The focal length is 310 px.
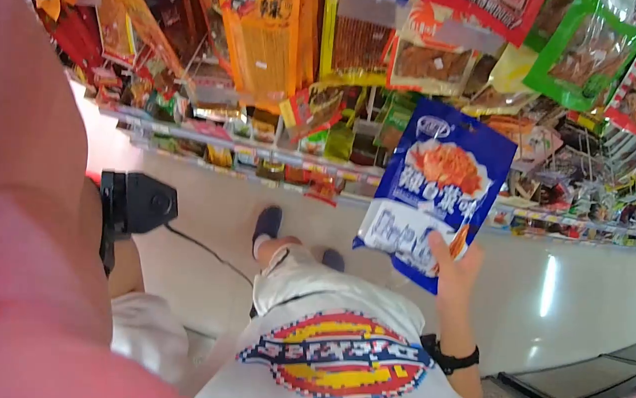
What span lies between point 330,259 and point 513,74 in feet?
3.87

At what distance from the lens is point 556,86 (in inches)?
11.19

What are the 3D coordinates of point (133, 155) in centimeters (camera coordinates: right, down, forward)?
(-104.9, -21.2, 150.5)

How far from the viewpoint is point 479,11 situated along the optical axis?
29.0 cm

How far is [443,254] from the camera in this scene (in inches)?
15.51

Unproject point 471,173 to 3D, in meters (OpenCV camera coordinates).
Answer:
(0.209, -0.030, 0.381)

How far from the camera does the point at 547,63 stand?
0.27 m

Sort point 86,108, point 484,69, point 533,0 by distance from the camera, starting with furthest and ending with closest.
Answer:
point 86,108 → point 484,69 → point 533,0

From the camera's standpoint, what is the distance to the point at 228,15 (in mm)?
441

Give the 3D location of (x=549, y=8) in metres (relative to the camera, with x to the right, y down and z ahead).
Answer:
(0.286, -0.220, 0.238)

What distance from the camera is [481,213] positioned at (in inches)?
15.38

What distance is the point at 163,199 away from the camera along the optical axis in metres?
0.15

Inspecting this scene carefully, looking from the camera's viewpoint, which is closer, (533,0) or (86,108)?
(533,0)

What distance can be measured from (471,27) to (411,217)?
0.839 ft

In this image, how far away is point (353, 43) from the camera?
0.57 m

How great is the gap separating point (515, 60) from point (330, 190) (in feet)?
3.35

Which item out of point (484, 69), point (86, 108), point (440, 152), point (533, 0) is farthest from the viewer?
point (86, 108)

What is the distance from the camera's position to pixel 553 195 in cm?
98.3

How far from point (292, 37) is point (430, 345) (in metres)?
0.57

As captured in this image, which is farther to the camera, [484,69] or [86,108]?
[86,108]

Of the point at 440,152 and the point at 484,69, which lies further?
the point at 484,69

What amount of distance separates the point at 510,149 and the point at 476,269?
18.1 centimetres

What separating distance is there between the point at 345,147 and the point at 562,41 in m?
0.79
